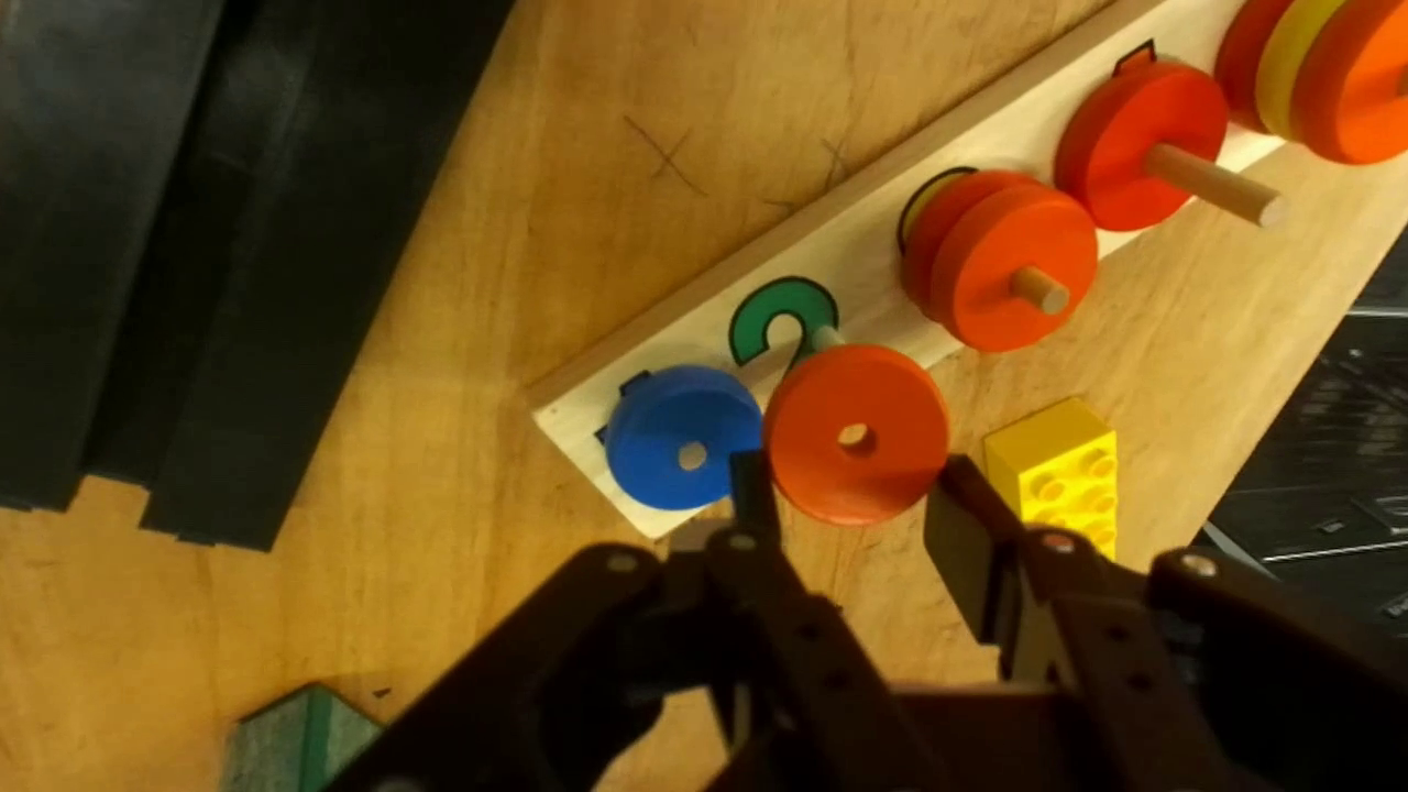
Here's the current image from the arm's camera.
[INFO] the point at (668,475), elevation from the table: 2.2 centimetres
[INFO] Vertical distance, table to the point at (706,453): 2.2 centimetres
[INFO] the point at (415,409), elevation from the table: 0.0 centimetres
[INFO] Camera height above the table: 16.4 centimetres
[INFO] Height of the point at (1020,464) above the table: 1.6 centimetres
